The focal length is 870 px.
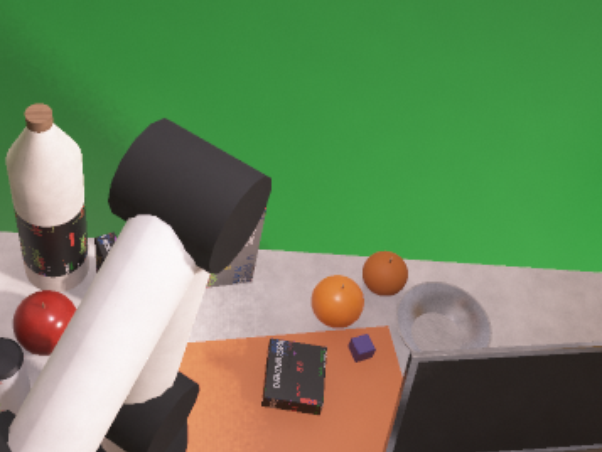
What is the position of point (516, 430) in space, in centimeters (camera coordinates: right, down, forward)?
(26.0, 24.7, 108.7)

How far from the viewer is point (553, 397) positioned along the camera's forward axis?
1.054m

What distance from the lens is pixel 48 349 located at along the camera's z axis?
1.067 meters

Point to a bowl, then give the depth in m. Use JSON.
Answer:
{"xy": [440, 319], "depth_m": 1.230}

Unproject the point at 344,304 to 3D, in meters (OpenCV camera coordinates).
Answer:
(0.057, 0.102, 1.152)

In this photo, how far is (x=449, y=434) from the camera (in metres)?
1.067

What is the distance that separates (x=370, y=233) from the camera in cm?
226.2

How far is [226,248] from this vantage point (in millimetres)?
770

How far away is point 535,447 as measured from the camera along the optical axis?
1.119 meters

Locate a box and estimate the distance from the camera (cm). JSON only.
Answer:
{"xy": [294, 376], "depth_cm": 111.6}

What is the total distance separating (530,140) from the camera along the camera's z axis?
2.545 metres

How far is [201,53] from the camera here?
100.76 inches
